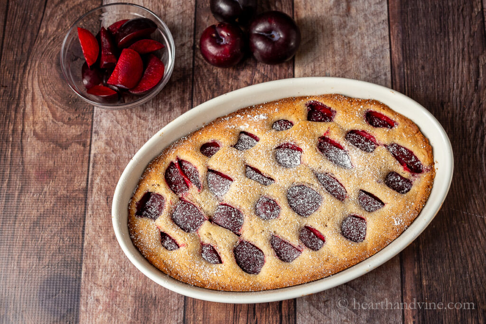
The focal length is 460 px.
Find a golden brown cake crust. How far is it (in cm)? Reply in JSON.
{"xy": [284, 179], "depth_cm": 41.8}
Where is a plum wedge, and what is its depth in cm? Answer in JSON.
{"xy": [107, 50], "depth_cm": 44.6}
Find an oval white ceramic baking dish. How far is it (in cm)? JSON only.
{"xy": [264, 97], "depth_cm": 43.8}
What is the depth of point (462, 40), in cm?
47.5
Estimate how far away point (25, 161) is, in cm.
47.4
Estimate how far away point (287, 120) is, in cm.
43.7
